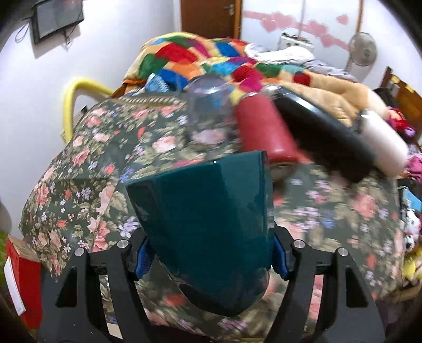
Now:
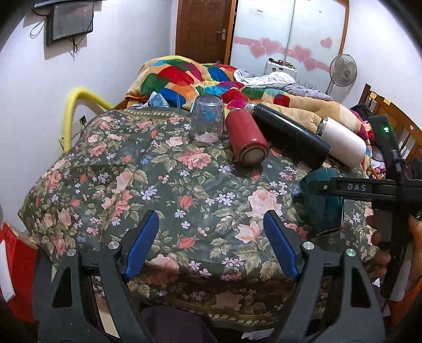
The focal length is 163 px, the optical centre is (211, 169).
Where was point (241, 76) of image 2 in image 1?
[253, 51]
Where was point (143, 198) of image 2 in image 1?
[121, 234]
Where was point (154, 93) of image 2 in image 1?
[152, 75]
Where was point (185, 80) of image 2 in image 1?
[188, 58]
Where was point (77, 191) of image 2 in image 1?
[62, 210]
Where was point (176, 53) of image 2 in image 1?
[181, 32]
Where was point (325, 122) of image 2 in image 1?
[364, 116]
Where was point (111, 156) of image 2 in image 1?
[93, 165]
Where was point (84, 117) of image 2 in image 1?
[85, 106]
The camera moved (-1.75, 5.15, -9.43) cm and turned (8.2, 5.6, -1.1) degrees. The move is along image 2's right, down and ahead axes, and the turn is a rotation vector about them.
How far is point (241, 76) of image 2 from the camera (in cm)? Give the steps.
Same point in image 1: (253, 51)
Lens distortion: too large to triangulate
Estimated depth: about 91.7 cm
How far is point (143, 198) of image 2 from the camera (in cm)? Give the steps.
Same point in image 1: (121, 234)
Lens distortion: too large to triangulate
Estimated depth: about 23.0 cm
